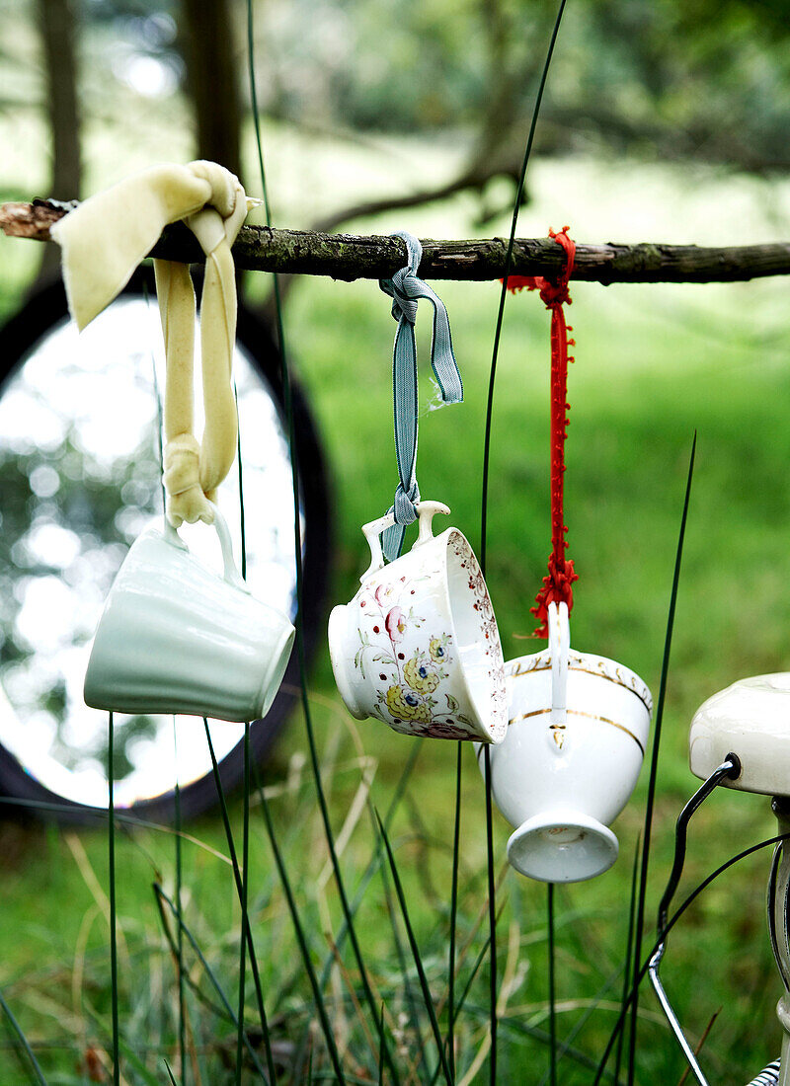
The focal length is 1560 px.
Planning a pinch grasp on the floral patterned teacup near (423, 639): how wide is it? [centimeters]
That'd be about 8.9 cm.

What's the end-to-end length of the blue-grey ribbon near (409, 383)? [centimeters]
I'd guess 12.6 cm.

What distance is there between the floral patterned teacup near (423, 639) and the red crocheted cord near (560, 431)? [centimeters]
Just about 12.3 cm.

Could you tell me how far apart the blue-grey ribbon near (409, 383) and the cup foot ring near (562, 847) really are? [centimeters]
approx 20.3 cm

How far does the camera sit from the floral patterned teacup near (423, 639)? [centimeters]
That's 59.4 cm.

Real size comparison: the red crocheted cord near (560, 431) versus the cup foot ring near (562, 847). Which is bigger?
The red crocheted cord wins.

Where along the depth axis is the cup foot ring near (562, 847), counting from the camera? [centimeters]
Maybe 65.1 cm.

